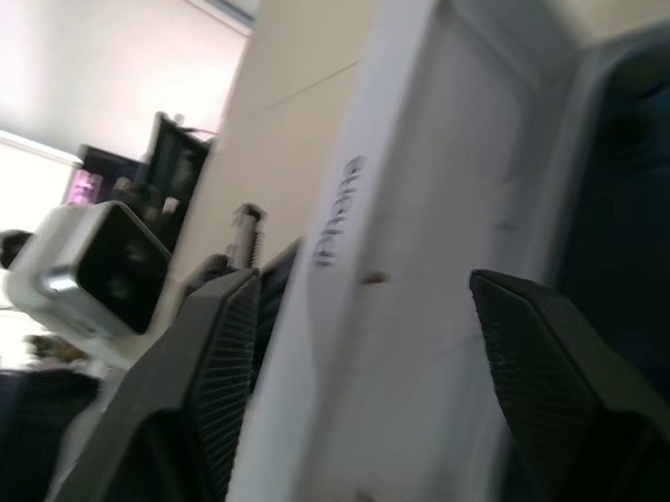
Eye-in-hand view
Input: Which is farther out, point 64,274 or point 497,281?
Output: Point 64,274.
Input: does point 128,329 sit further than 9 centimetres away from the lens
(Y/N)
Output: Y.
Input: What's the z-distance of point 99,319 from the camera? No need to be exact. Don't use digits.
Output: Sixteen centimetres.
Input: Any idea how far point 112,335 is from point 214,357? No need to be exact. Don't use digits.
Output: Twelve centimetres.
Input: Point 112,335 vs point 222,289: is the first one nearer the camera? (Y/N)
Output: N.
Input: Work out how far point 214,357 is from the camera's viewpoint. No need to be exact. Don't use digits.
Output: Six centimetres.
